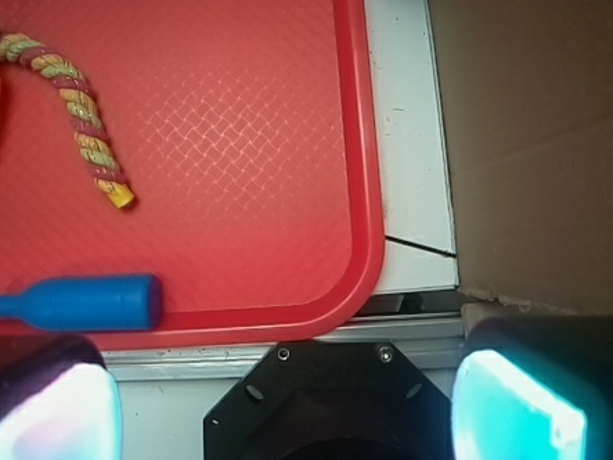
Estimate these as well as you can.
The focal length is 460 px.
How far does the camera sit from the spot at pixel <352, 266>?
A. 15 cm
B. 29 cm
B
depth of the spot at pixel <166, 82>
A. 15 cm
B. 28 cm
B
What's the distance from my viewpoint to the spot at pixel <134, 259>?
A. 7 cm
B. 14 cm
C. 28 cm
C
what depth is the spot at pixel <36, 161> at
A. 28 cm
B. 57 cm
A
